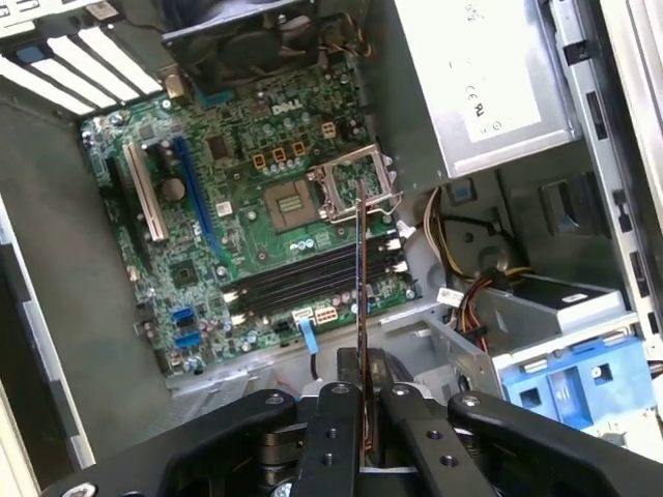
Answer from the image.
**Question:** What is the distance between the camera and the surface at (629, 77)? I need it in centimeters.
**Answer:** 21.5 centimeters.

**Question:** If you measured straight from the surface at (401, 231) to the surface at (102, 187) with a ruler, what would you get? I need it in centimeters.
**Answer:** 26.8 centimeters.

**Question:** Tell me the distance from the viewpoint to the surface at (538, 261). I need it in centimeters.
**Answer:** 35.2 centimeters.

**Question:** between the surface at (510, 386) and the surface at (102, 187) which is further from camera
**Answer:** The surface at (102, 187).

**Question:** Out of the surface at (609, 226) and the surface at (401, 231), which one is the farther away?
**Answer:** The surface at (401, 231).

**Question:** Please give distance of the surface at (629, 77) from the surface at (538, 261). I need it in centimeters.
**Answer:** 17.2 centimeters.

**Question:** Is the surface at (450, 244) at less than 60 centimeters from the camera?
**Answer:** Yes.

